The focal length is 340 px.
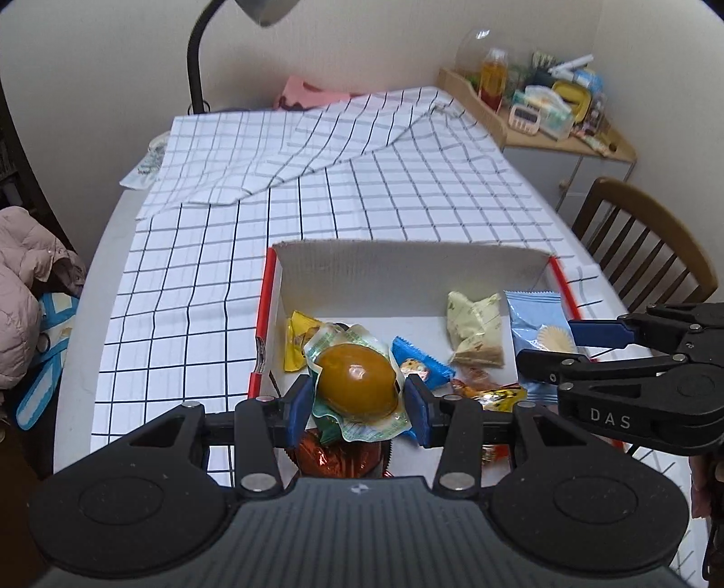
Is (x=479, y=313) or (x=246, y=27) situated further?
(x=246, y=27)

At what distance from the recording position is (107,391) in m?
0.297

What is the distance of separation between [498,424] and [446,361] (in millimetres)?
264

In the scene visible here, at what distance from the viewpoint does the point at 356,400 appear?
5.73 inches

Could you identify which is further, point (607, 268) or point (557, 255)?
point (607, 268)

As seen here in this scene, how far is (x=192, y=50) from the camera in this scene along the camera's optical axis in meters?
0.477

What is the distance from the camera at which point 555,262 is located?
0.301 m

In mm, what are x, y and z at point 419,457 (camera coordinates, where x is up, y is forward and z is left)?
(-144, 286, -56)

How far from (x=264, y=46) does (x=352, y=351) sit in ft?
2.791

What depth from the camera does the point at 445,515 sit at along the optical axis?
5.0 centimetres

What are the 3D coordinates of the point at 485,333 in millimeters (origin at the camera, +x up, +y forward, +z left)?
(-31, 316, -124)

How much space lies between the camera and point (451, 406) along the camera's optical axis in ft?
0.348

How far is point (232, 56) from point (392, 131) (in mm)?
468

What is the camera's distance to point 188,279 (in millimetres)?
399

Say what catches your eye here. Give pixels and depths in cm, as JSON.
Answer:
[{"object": "box", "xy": [407, 263], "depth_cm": 31.6}, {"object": "wrapped egg", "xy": [358, 382], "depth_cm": 14.7}, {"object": "checked cloth", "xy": [317, 190], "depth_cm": 52.1}, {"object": "chair", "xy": [643, 235], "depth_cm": 66.0}]

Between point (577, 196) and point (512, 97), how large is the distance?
1.145ft

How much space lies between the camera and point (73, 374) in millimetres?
301

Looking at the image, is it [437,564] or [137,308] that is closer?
[437,564]
